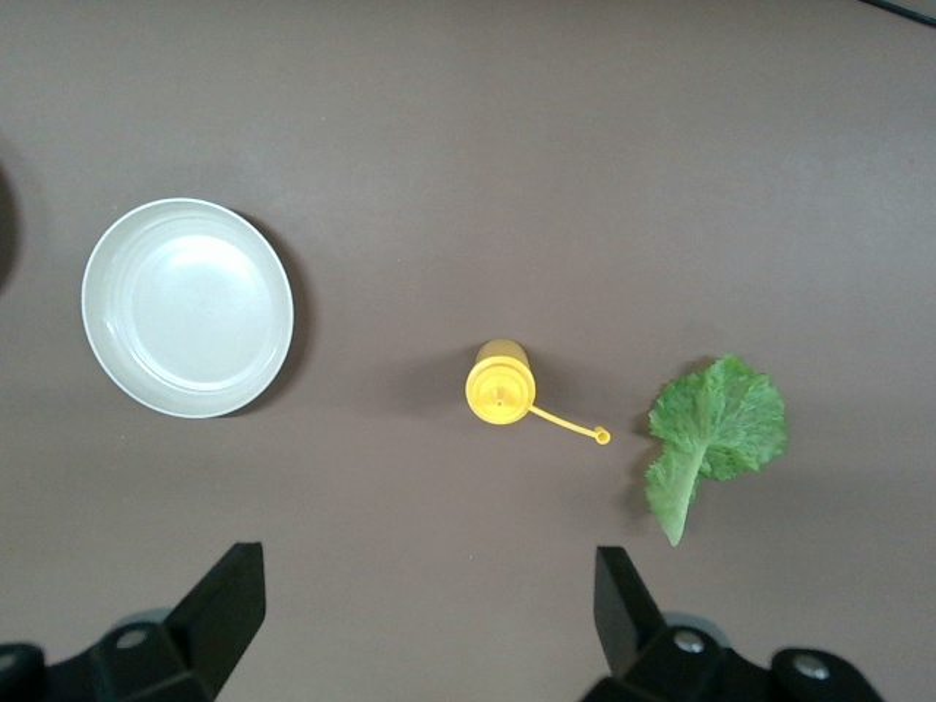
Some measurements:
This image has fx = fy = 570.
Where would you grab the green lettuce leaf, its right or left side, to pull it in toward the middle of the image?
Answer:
left
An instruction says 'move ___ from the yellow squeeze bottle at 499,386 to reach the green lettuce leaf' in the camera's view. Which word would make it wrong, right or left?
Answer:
left
